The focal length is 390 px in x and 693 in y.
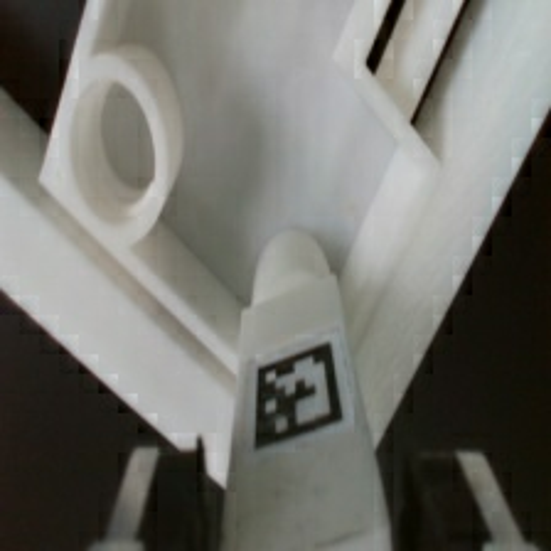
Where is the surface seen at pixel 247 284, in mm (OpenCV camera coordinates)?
(-13, 3, 155)

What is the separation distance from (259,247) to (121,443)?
0.08m

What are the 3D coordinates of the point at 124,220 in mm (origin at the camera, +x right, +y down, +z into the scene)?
(-49, -9, 124)

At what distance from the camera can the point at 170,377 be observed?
0.14m

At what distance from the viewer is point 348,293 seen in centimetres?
14.4

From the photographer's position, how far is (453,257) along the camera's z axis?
0.421ft

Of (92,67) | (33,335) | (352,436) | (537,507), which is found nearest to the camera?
(352,436)

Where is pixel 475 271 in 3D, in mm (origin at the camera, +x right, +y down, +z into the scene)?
(81, 0, 161)

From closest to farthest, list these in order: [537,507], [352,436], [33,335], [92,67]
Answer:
[352,436] → [92,67] → [33,335] → [537,507]

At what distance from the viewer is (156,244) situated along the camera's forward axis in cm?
13.7

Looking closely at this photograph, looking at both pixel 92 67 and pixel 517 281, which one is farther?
pixel 517 281

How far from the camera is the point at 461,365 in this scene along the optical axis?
17.0 centimetres

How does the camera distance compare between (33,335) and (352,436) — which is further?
(33,335)

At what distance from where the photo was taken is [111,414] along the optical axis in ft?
0.55

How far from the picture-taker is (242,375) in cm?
10.3

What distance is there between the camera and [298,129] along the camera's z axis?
0.470 feet

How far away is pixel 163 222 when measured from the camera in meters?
0.15

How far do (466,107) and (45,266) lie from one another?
136 millimetres

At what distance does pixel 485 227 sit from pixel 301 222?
2.49 inches

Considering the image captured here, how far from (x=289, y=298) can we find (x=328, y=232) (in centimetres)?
3.8

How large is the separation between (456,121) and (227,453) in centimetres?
10.0

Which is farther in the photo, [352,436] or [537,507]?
[537,507]

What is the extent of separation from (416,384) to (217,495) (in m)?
0.09
